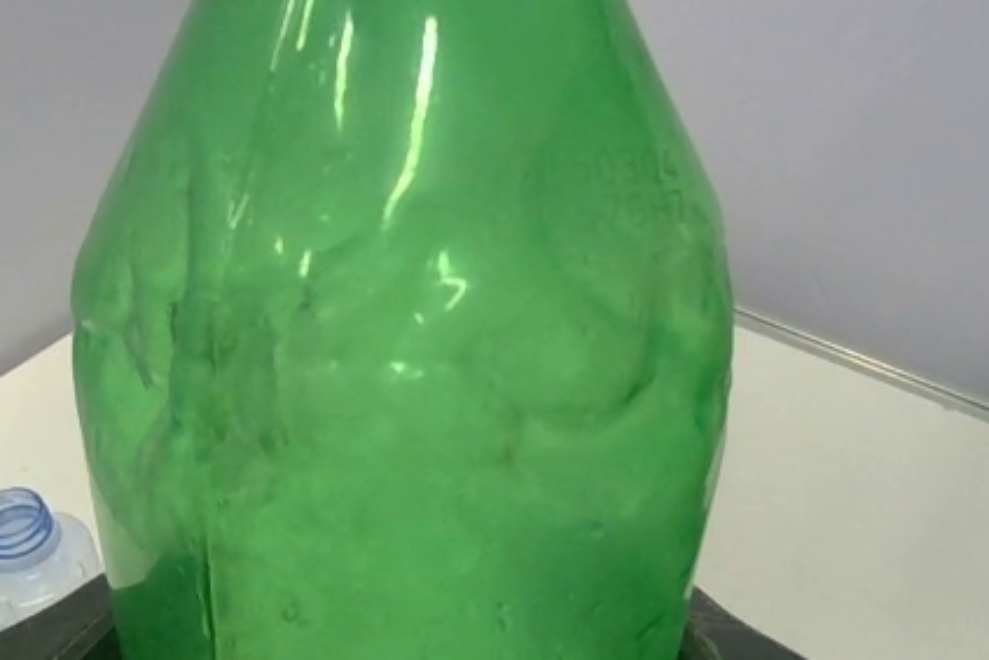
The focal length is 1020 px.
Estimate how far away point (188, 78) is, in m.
0.07
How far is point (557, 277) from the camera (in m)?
0.07
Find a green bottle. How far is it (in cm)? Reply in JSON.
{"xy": [403, 450], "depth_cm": 7.3}
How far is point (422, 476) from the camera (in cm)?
7.4
